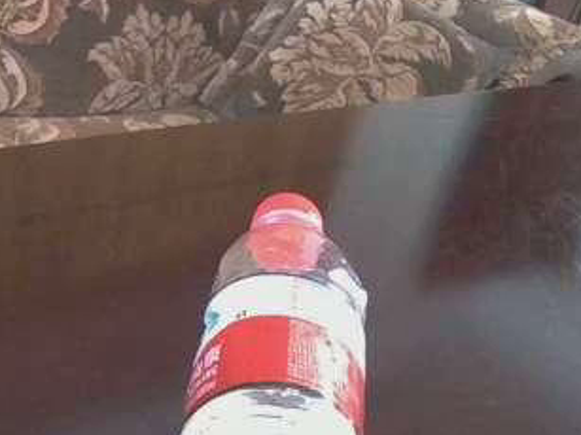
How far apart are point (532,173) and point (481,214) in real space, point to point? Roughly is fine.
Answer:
0.09 metres
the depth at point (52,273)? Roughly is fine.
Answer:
0.33 metres
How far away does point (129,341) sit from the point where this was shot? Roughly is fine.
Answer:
0.31 metres
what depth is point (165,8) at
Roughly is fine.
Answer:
1.43 metres
